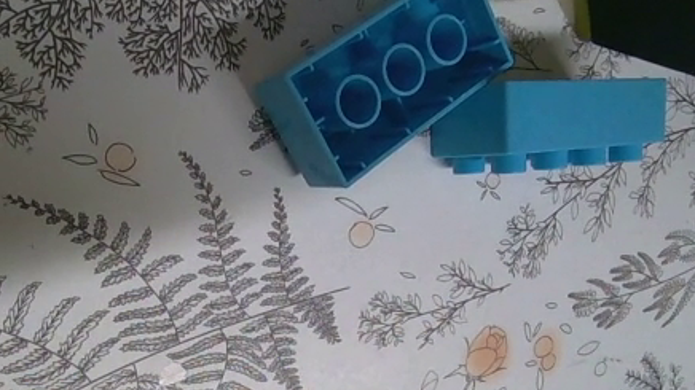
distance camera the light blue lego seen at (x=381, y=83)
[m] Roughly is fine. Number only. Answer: 0.16
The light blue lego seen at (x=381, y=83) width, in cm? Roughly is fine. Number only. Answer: 3
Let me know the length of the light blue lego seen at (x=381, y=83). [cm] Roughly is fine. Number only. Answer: 7
